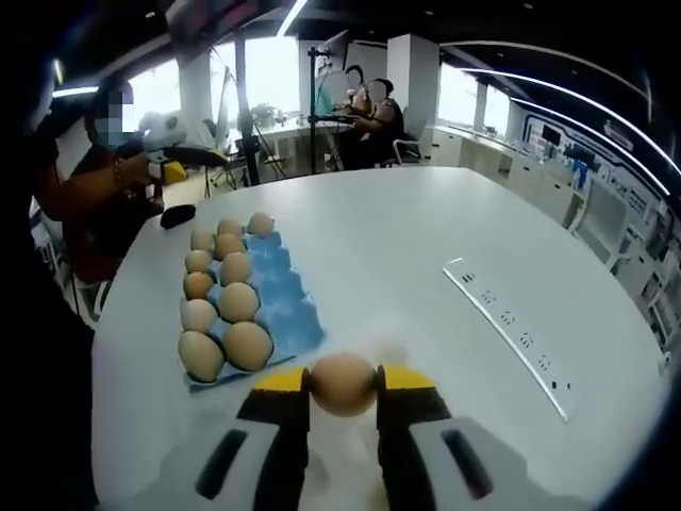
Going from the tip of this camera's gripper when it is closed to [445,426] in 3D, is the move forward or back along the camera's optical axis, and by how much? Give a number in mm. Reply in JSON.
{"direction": "back", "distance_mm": 77}

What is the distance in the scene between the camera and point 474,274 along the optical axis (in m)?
0.294

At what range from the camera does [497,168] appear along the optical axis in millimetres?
2740

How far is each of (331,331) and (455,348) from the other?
0.443 feet

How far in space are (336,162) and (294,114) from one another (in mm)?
2469

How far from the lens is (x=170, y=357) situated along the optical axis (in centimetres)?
17.9

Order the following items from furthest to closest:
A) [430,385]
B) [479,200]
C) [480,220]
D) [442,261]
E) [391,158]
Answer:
[391,158] > [479,200] > [480,220] > [442,261] > [430,385]

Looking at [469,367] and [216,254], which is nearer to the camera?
[469,367]

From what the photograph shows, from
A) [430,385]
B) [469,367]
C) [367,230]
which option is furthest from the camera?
[367,230]

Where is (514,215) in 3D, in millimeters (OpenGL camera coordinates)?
(469, 128, -474)

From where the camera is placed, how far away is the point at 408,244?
1.141ft

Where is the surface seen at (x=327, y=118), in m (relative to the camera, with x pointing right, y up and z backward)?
(-0.126, 1.099, -1.458)

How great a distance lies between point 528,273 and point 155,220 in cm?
84.8

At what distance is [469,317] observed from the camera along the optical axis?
9.25 inches

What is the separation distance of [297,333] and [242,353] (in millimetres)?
60

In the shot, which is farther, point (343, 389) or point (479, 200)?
point (479, 200)

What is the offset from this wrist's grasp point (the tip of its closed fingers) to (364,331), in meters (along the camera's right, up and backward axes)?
(0.007, -0.006, -0.063)

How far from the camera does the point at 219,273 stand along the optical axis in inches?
9.07

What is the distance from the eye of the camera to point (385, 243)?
13.73 inches

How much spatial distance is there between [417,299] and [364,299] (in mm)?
65

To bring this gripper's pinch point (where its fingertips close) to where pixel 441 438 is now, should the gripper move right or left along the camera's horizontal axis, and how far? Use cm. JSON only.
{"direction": "right", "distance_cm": 1.7}

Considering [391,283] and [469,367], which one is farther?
[391,283]

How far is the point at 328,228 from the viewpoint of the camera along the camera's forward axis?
1.240ft

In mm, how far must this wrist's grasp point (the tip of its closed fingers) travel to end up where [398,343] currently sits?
67

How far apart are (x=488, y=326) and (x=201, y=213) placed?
23.19 inches

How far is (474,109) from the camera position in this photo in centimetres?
414.3

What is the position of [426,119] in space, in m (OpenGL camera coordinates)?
(0.760, 1.315, -1.659)
